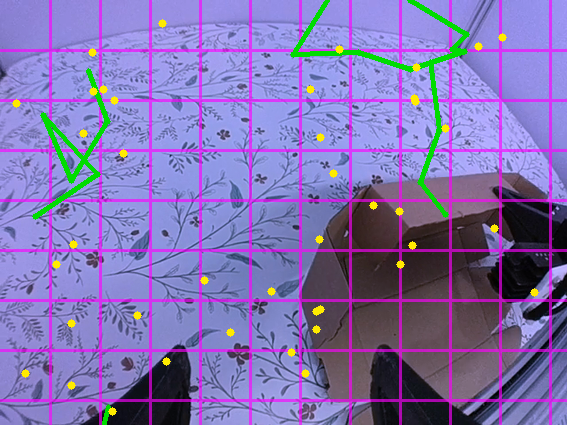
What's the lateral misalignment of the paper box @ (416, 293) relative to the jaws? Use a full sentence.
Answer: The lateral offset of the paper box @ (416, 293) from the gripper fingertips is 0.131 meters right.
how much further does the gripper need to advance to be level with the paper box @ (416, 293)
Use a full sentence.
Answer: The approach-axis offset between the TCP and the paper box @ (416, 293) is 0.144 meters.
